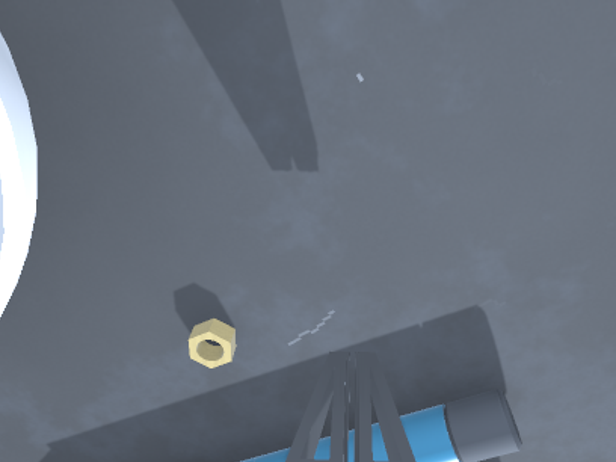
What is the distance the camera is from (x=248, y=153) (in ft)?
0.33

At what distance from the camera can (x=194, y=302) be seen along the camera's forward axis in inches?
4.76

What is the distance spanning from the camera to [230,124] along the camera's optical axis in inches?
3.90

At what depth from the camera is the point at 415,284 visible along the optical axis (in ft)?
0.37

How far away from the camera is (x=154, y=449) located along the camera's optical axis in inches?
5.80

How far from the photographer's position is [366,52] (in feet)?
0.29

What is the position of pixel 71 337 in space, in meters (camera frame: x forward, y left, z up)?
(0.130, 0.057, -0.026)

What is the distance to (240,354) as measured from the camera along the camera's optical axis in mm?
127

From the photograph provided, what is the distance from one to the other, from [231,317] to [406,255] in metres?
0.04

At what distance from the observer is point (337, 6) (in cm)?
8.7

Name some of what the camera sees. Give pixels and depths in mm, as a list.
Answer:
- nut [210,351]: 125 mm

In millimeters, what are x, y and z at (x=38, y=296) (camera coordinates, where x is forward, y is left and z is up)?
(124, 62, -15)
